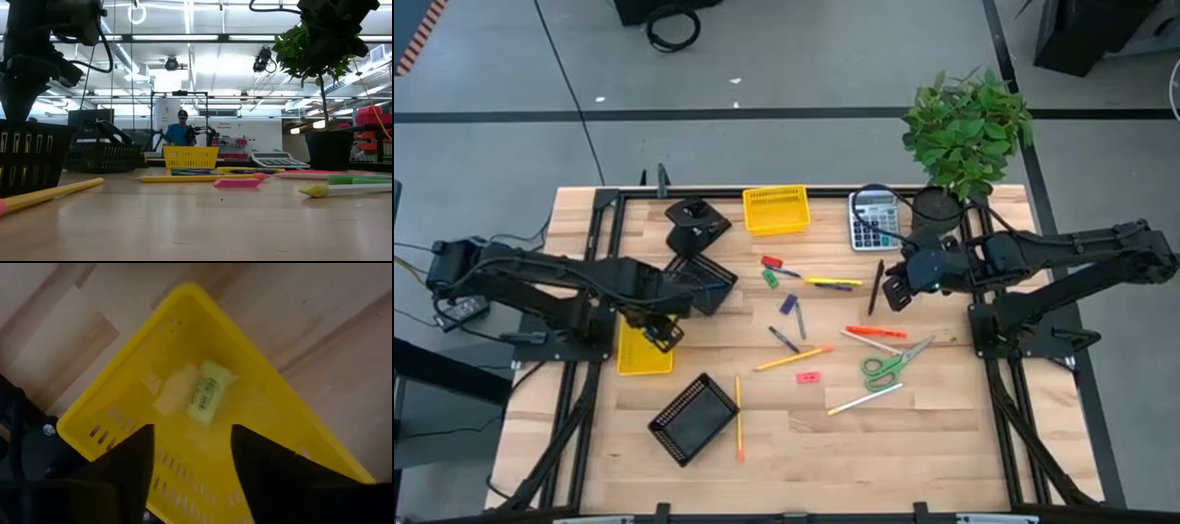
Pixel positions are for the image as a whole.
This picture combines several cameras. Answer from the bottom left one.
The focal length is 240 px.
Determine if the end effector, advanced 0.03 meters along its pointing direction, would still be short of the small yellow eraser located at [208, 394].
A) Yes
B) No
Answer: A
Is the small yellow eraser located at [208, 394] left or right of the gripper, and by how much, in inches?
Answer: 0.6 inches to the right.
